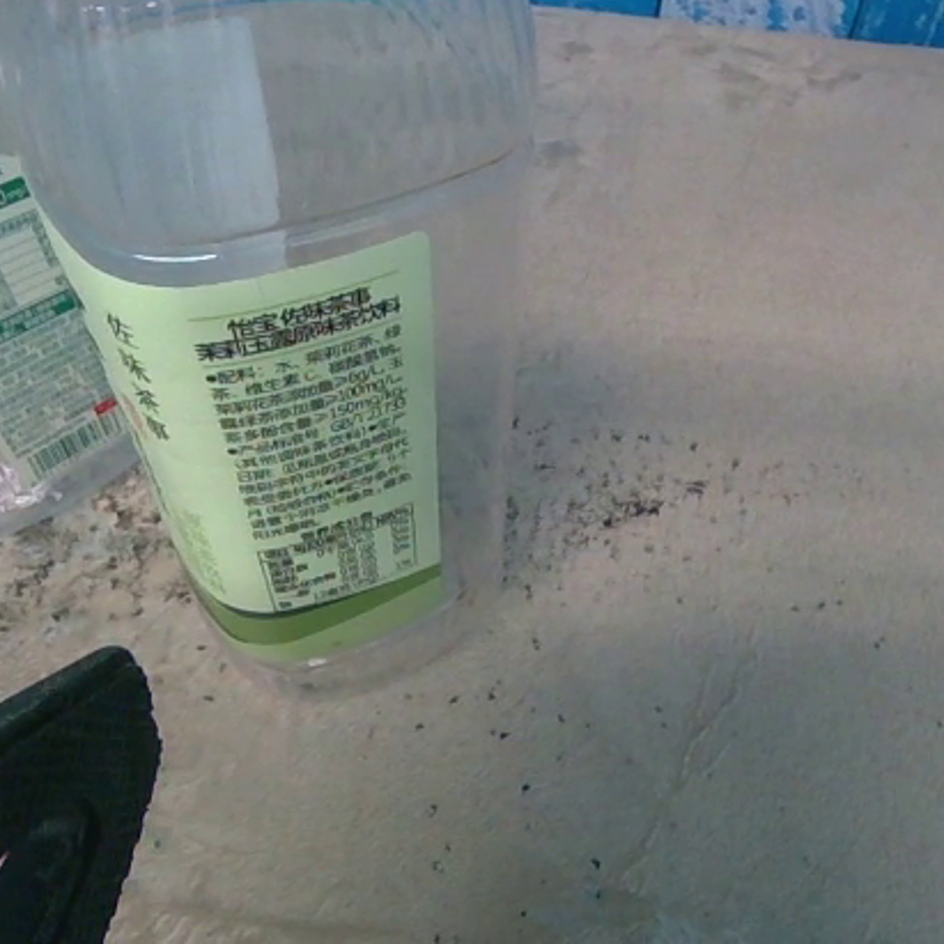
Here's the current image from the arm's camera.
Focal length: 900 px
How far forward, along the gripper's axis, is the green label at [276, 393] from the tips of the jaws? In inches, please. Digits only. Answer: 1.1
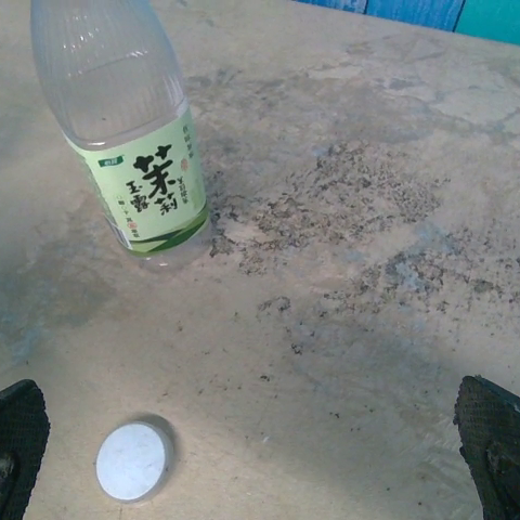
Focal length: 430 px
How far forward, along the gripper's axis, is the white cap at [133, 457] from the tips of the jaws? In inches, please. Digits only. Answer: 3.0
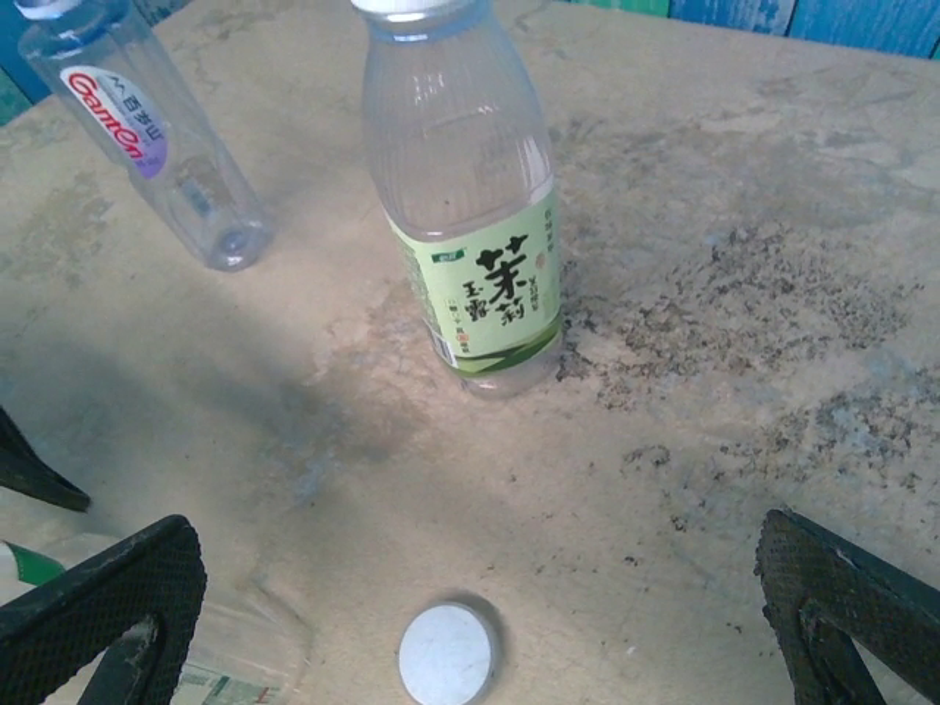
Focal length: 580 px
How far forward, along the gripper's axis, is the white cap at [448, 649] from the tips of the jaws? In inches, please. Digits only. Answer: 2.8
